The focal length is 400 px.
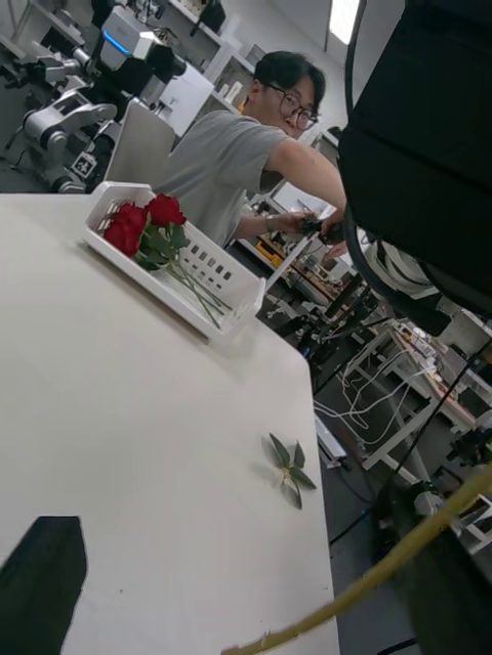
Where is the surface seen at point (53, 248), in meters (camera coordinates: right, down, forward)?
(-0.315, -0.132, 0.663)

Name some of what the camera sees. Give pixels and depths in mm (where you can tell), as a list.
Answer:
- red flowers (141, 221): 797 mm
- held stem (396, 568)

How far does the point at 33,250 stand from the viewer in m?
0.614

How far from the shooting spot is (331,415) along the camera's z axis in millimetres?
3140

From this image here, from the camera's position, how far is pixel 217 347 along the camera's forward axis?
0.795 m

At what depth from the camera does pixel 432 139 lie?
0.298 ft

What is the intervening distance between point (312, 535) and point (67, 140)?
7.042ft

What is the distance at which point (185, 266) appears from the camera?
973 mm

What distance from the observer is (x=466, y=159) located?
0.291 feet

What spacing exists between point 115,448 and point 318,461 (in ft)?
1.325

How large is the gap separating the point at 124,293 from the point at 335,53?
5.663 metres

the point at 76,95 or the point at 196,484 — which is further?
the point at 76,95

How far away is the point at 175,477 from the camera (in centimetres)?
44.6

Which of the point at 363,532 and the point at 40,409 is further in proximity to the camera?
the point at 363,532

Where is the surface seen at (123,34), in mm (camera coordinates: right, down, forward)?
(-570, -1396, 1885)

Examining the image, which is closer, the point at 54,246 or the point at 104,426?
the point at 104,426

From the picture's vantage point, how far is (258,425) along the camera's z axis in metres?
0.661

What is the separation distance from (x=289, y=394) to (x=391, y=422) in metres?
3.233
